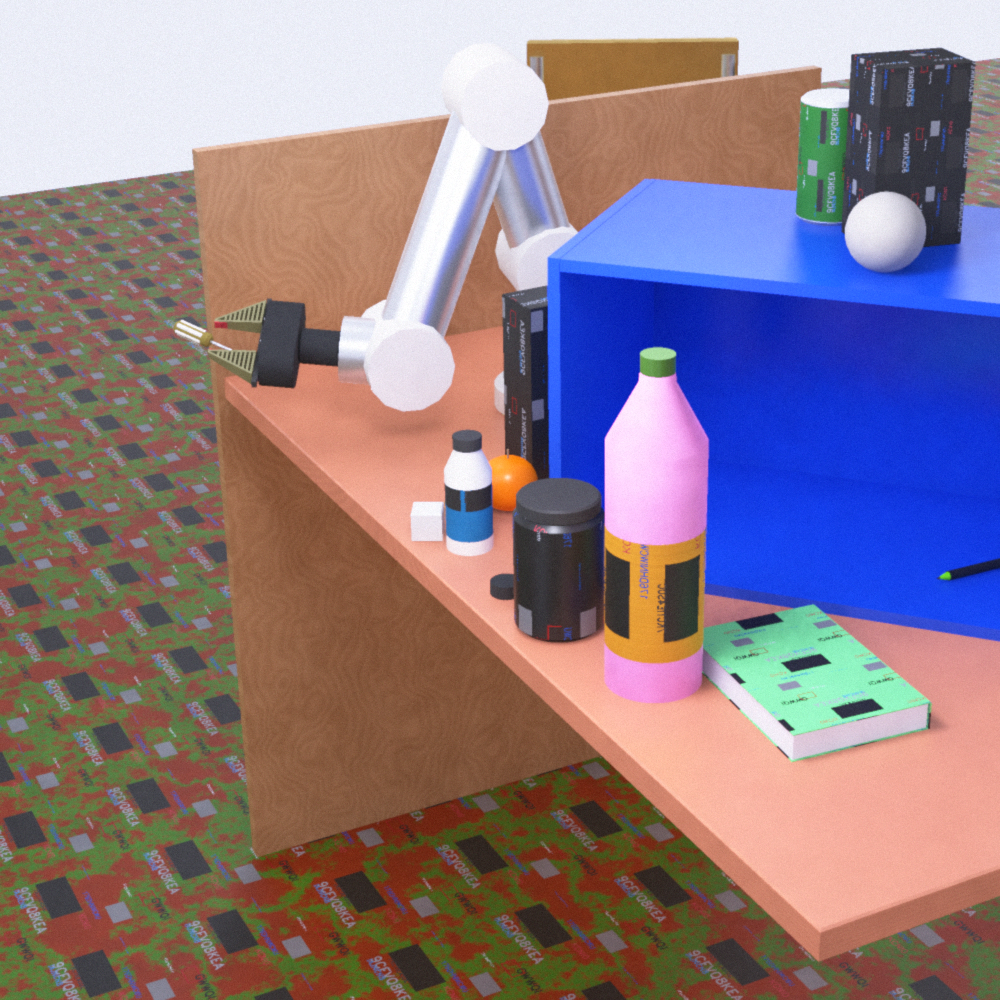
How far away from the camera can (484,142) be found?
2134 millimetres

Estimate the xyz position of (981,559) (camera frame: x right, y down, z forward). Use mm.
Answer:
(479, 59, 1908)

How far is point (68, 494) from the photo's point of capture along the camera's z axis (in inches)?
154.49

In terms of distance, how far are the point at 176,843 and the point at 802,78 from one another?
1.412m

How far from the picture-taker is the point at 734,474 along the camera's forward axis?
2.111 metres

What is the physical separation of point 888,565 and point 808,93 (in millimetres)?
469

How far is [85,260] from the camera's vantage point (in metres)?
5.394

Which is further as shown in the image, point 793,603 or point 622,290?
point 622,290

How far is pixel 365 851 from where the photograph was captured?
2.756 metres

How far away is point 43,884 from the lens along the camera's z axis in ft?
8.852

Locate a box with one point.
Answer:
(911,134)

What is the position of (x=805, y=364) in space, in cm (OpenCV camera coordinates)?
(32.8, -14.6, 206.1)

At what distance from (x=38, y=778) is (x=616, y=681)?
1.514 meters

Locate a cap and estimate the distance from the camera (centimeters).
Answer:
[502, 586], 187.1 centimeters

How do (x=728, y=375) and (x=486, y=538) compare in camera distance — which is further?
(x=728, y=375)

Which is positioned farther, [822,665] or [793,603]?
[793,603]

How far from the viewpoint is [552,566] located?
1.755 meters

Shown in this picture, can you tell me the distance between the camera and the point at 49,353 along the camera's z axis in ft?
15.417

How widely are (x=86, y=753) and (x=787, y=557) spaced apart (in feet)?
4.852
